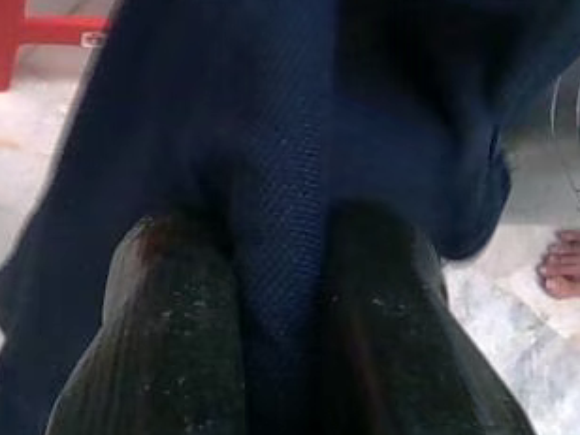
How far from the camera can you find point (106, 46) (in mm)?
129

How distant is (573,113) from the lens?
13.16 inches

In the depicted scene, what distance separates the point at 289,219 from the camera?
0.241 feet

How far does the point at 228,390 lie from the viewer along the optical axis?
0.198 feet

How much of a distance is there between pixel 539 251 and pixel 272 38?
3.261 feet

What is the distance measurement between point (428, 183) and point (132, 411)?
0.222ft

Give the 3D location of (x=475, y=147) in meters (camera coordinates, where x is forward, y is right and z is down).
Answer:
(0.117, 0.027, -0.010)

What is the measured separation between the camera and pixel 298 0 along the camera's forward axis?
0.083 m

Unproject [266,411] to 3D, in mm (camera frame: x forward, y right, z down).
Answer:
(68, -2, 17)

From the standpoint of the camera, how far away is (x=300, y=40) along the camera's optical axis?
0.081 meters

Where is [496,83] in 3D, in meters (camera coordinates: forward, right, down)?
(0.111, 0.029, -0.019)

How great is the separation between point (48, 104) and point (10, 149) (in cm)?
7.0

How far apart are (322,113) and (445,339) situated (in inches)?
1.05

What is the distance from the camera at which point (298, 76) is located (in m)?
0.079

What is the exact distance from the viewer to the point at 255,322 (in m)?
0.070

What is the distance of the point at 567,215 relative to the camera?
0.375m
